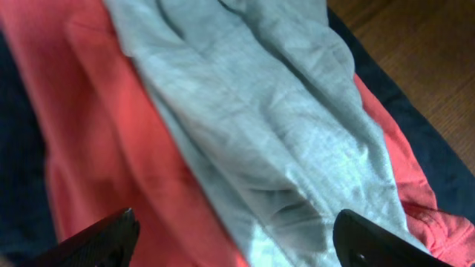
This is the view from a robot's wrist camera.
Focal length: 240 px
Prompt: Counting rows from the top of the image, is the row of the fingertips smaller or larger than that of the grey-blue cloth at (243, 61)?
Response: Larger.

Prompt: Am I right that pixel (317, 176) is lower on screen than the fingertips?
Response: Nope.

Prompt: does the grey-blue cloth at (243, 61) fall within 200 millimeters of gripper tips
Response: Yep.

